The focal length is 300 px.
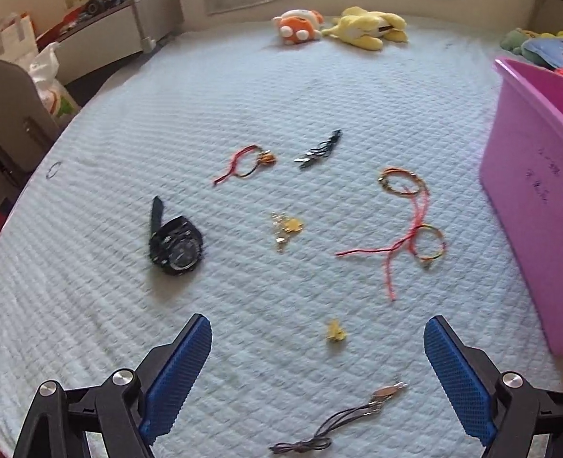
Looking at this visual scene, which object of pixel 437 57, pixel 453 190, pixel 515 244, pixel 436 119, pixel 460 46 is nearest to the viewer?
pixel 515 244

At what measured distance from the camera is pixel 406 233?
32.7 cm

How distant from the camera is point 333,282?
30.3 cm

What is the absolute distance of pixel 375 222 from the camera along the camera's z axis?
34.2cm

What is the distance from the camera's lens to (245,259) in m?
0.33

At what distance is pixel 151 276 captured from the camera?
336mm

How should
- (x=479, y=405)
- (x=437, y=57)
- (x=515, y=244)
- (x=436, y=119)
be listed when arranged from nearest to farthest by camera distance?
(x=479, y=405)
(x=515, y=244)
(x=436, y=119)
(x=437, y=57)

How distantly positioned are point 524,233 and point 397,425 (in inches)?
10.12

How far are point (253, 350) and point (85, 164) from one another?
0.54 meters

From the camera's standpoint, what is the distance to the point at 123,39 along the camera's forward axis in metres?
0.76

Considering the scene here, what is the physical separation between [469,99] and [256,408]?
693mm

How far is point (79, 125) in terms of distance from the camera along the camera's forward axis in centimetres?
65.0

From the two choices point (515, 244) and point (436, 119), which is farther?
point (436, 119)

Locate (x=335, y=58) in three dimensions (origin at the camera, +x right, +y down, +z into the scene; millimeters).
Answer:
(129, -452, 677)

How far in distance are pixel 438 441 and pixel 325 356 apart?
0.14m

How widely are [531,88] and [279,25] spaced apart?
78.3 cm

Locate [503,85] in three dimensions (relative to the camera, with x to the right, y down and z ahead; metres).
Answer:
(0.264, -0.182, 0.255)

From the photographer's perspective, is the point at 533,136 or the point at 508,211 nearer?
the point at 533,136

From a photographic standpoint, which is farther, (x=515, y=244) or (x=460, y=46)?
(x=460, y=46)

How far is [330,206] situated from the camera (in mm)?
365

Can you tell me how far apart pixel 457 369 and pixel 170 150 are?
0.53 metres

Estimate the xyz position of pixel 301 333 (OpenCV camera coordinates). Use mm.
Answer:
(18, 100, 273)

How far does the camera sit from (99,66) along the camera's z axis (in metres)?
0.82
